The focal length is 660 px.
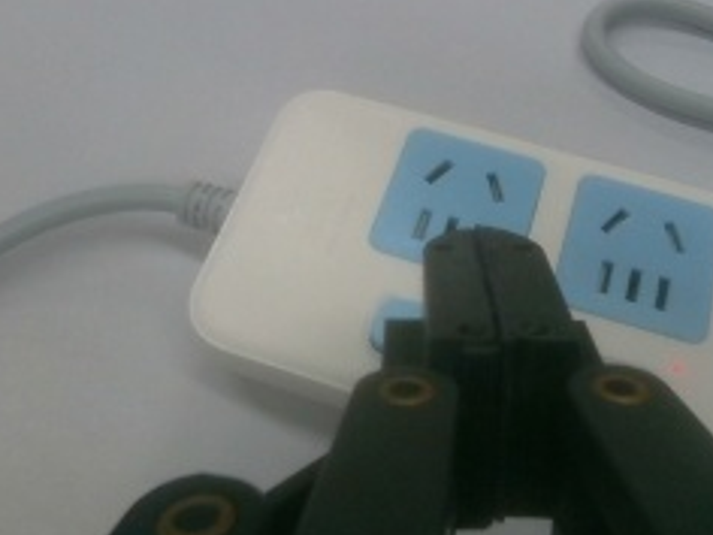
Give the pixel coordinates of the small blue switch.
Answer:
(388, 312)

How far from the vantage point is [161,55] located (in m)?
0.208

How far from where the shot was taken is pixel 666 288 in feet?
0.450

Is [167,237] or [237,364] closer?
[237,364]

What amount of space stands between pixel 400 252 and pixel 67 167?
108 millimetres

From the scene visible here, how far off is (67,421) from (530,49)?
6.55 inches

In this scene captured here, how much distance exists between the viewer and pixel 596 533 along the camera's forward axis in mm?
66

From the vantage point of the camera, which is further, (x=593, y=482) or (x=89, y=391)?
(x=89, y=391)

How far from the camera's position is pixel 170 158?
7.65 inches

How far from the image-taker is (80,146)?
19.8 centimetres

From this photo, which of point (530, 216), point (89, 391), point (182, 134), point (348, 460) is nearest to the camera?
point (348, 460)

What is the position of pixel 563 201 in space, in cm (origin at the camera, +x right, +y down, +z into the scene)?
(4.8, -1.5, 14.7)

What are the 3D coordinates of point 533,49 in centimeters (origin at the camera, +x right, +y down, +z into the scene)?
(5.6, -6.9, 20.0)

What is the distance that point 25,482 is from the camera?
164 mm

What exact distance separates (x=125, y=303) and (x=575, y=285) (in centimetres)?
11.4

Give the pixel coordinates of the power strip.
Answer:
(587, 309)

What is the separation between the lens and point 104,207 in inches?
6.94

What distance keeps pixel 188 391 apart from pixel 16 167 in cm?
8.6

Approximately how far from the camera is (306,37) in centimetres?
20.7
